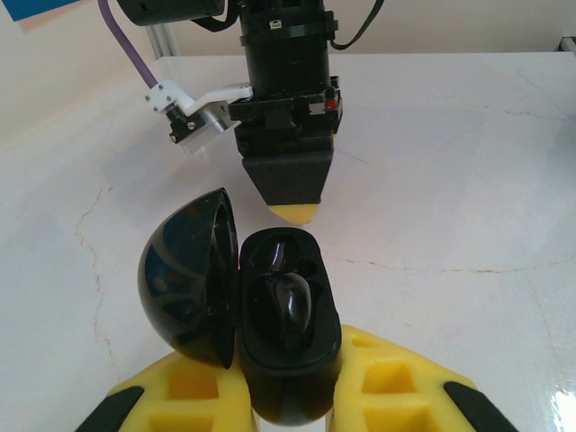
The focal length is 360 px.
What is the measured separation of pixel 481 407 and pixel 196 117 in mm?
244

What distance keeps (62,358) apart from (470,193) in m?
0.330

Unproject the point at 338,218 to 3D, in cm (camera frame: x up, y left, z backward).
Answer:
(-0.2, -4.2, -29.7)

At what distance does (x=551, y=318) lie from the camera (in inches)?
8.21

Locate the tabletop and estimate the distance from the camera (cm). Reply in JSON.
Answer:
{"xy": [467, 180], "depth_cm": 31.2}

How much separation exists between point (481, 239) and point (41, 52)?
2.168 feet

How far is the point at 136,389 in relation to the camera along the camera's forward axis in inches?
2.61

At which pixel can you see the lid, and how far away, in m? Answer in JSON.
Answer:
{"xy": [189, 279], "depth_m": 0.072}

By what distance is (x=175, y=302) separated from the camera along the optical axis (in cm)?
7.1

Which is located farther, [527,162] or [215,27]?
[527,162]

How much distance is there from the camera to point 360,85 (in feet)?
1.615

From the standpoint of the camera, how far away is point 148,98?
259 millimetres

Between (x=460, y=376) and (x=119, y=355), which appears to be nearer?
(x=460, y=376)

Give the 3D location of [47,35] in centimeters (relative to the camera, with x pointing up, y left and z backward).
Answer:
(28.4, 38.0, -55.2)

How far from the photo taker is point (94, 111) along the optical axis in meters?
0.555

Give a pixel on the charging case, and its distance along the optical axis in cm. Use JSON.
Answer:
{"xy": [283, 334], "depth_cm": 7.2}

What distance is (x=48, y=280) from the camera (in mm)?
285

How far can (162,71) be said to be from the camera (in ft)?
2.175

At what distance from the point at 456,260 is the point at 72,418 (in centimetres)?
26.1

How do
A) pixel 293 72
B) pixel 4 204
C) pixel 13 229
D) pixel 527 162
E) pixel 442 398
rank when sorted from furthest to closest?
pixel 4 204, pixel 13 229, pixel 527 162, pixel 293 72, pixel 442 398
